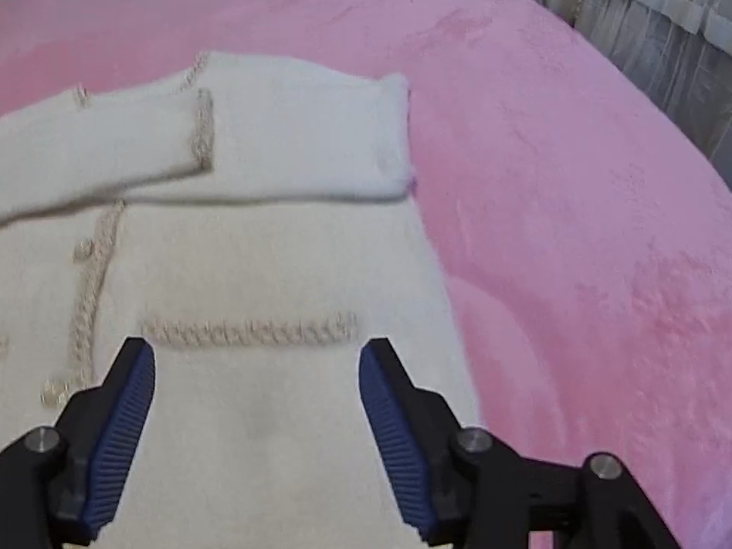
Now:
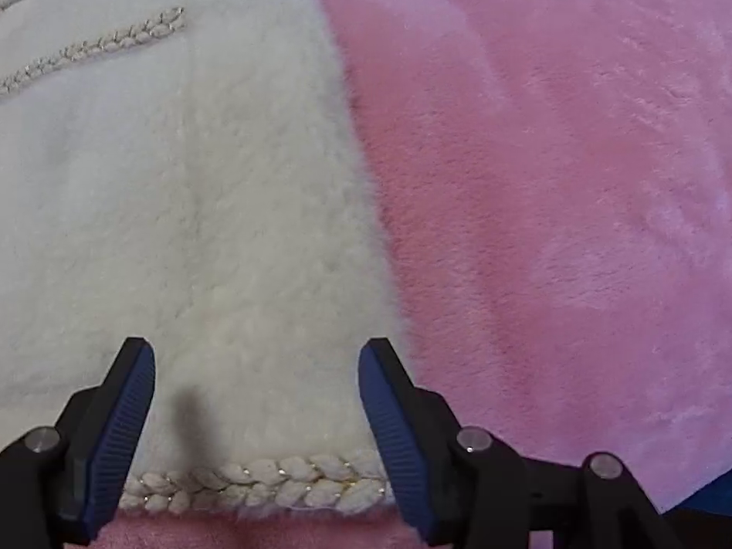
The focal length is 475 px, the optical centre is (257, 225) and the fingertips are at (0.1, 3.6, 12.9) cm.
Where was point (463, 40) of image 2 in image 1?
[546, 394]
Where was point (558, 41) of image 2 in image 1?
[600, 396]
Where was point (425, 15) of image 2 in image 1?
[523, 368]
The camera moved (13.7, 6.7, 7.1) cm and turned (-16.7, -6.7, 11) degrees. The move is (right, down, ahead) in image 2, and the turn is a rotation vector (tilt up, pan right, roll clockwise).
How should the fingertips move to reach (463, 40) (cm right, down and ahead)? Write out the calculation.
In image 1: (546, 394)
Lens distortion: too large to triangulate
Estimated depth ≈ 15.9 cm
Right of the camera ≈ 7.9 cm
Down from the camera ≈ -7.1 cm
Offset = (right, down, depth) − fingertips = (7.9, -7.1, 15.9) − (0.1, 3.6, 12.9) = (7.8, -10.7, 3.0) cm
If I closed now, would that point be between the fingertips? no
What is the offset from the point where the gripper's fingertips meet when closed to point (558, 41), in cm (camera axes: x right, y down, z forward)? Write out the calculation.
In image 1: (600, 396)
Lens distortion: too large to triangulate
Estimated depth ≈ 14.3 cm
Right of the camera ≈ 11.4 cm
Down from the camera ≈ -7.0 cm
Offset = (right, down, depth) − fingertips = (11.4, -7.0, 14.3) − (0.1, 3.6, 12.9) = (11.3, -10.6, 1.4) cm
If I closed now, would that point be between the fingertips? no
